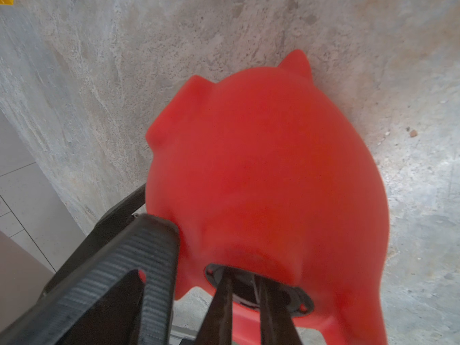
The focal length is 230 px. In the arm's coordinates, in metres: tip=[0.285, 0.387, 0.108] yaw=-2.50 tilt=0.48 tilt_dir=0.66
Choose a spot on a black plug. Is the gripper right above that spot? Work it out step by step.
Black plug: at (286, 296)
Going straight down, the gripper lands at: (306, 172)
Error right in the image ≈ 0.018 m (as if seen from straight overhead; perspective puts the point's pixel left of the landing spot)
Error up in the image ≈ 0.012 m (as if seen from straight overhead; perspective puts the point's pixel below the landing spot)
Image right, in the arm's axes = (cos(yaw), sin(yaw)) = (cos(-2.50), sin(-2.50)) = (-0.801, -0.598)
Image up, in the arm's axes = (-sin(yaw), cos(yaw)) = (0.598, -0.801)
Move = error right × image right + error up × image up = 0.018 × (-0.801, -0.598) + 0.012 × (0.598, -0.801) = (-0.007, -0.020) m
New position = tip + move = (0.285, 0.387) + (-0.007, -0.020) = (0.278, 0.367) m
Length of the move = √((-0.007)² + (-0.020)²) = 0.021 m
Lined up (within 0.02 m)? 0.021 ≥ 0.02, so no
